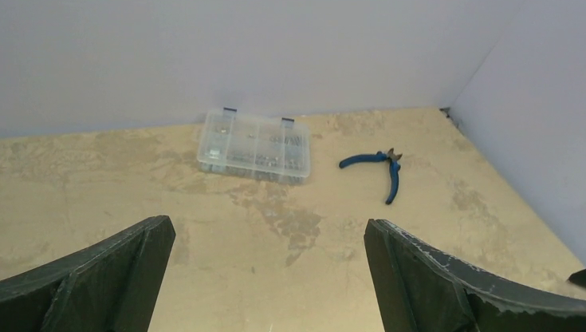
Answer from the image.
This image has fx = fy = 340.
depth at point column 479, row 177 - 78.1 centimetres.
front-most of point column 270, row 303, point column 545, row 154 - Point column 270, row 303.
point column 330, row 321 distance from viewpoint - 48.4 centimetres.
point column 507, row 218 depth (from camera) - 71.3 centimetres.
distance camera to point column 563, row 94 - 71.3 centimetres.
